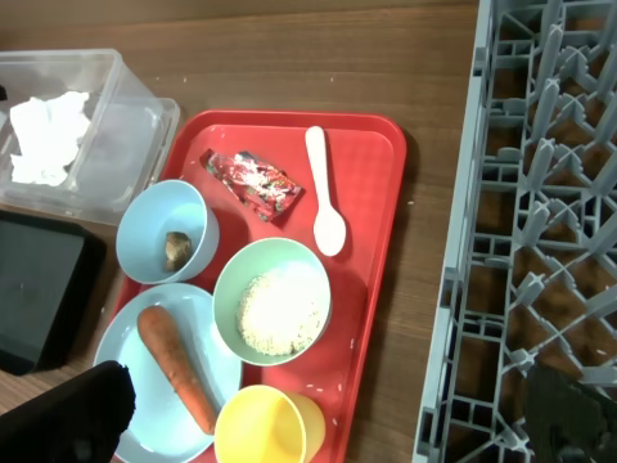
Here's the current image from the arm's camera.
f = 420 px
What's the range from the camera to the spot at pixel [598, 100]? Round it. 0.38 meters.
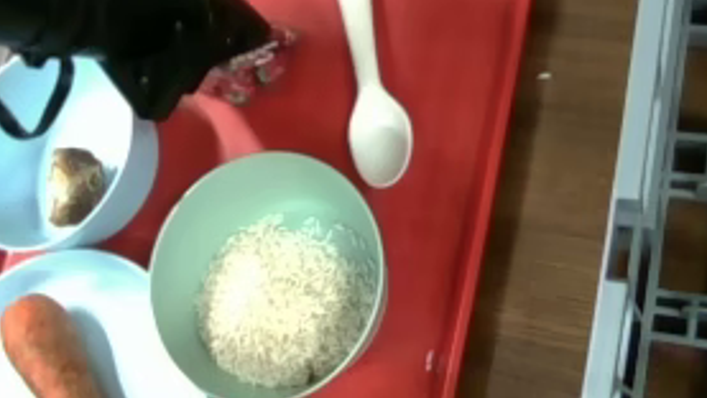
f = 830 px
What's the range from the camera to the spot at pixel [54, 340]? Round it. 0.43 meters.
